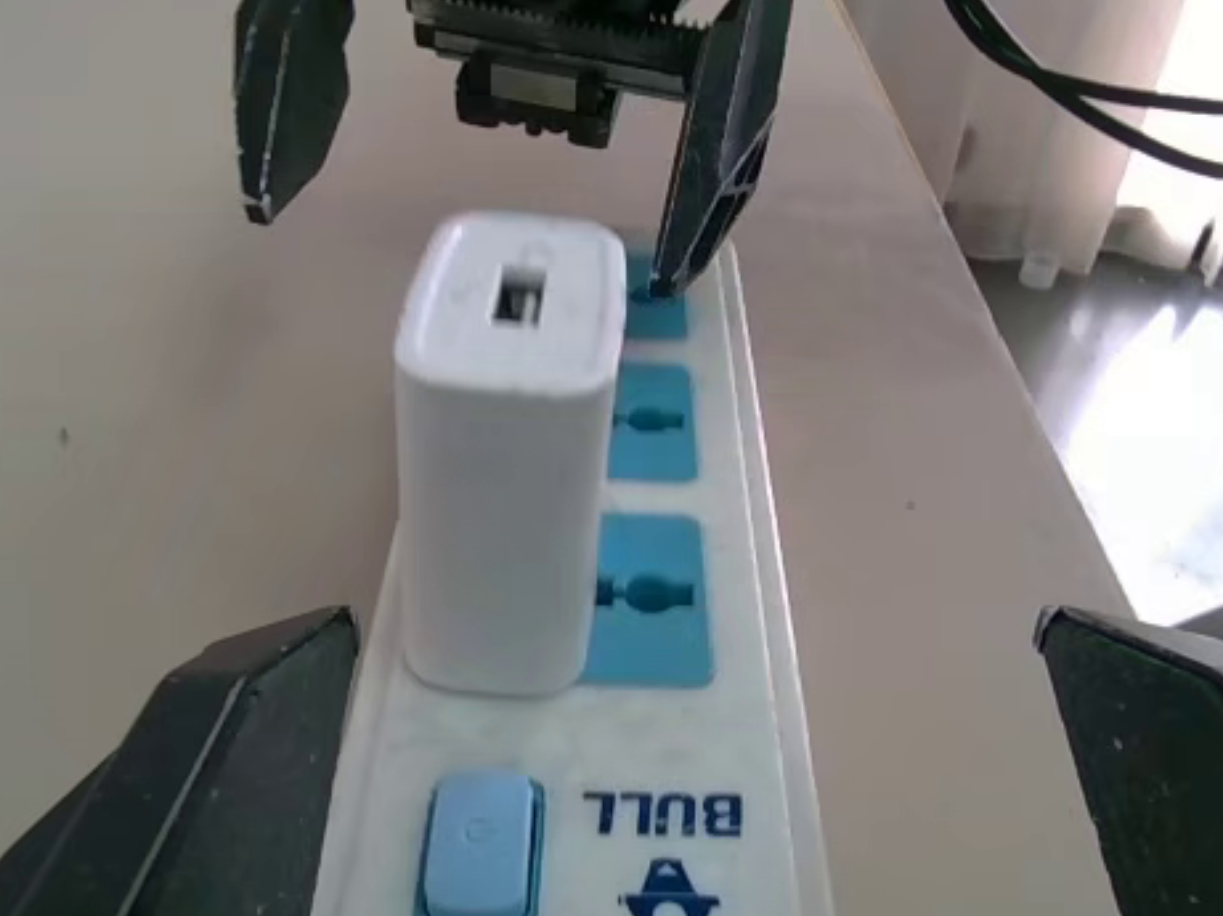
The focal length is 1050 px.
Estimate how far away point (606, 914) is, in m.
0.114
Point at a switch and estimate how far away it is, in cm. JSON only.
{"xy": [481, 858], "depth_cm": 11.5}
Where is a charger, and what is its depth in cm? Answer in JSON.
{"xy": [513, 460], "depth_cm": 11.1}
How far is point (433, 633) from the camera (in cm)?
12.9
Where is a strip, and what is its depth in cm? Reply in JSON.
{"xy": [768, 842], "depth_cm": 12.0}
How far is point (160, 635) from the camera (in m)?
0.173
